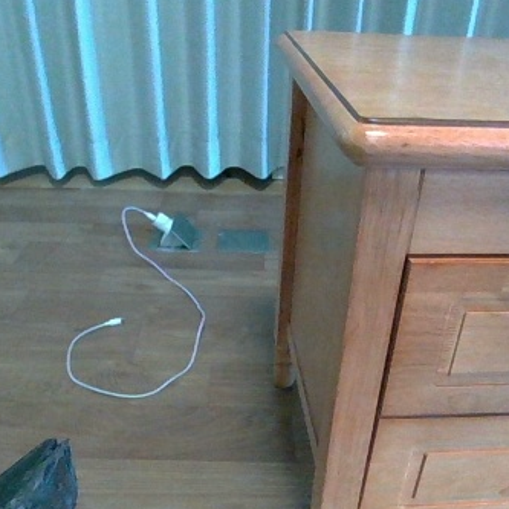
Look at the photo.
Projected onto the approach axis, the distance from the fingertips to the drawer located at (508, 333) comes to 33.6cm.
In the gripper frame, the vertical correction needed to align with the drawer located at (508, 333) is 16.2cm down.
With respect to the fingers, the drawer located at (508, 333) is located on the right.
